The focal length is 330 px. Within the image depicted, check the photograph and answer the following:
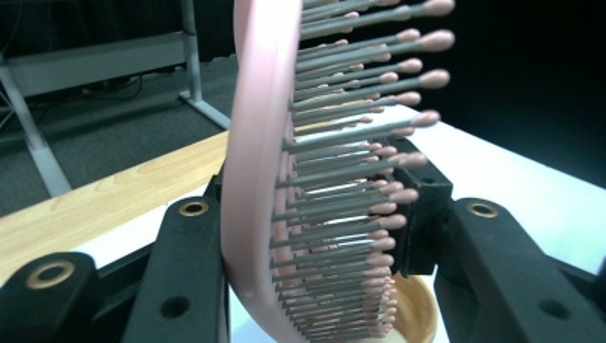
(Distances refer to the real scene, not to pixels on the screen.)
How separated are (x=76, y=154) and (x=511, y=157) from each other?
5.107 ft

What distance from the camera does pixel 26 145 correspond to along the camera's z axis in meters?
1.393

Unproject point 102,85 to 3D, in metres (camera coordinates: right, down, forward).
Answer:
(-1.100, -0.471, 1.764)

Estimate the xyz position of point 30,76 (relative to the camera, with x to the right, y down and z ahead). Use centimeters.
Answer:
(-104.0, -36.4, 122.6)

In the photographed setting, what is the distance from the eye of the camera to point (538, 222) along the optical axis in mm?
353

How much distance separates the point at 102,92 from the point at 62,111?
0.224m

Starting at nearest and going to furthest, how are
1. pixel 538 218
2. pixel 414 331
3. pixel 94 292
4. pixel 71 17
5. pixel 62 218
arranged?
1. pixel 94 292
2. pixel 414 331
3. pixel 62 218
4. pixel 538 218
5. pixel 71 17

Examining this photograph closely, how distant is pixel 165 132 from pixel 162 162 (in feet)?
4.267

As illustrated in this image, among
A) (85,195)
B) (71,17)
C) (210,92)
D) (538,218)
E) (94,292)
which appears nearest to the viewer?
(94,292)

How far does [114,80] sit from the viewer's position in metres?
1.801

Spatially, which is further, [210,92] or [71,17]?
[210,92]

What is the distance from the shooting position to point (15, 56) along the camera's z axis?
3.970 feet

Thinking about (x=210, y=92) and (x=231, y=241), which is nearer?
(x=231, y=241)

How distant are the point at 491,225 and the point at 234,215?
0.177 feet

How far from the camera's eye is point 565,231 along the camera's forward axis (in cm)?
34.6

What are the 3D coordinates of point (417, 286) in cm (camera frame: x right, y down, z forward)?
(6.4, 6.4, 18.3)

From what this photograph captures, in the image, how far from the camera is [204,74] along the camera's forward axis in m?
2.150

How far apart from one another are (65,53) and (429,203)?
1621 mm

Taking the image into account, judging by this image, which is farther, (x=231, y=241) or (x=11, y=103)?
(x=11, y=103)

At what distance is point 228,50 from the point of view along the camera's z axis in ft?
7.577

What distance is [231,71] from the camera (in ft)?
7.376

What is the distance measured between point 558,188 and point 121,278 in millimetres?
487

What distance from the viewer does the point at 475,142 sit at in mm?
472
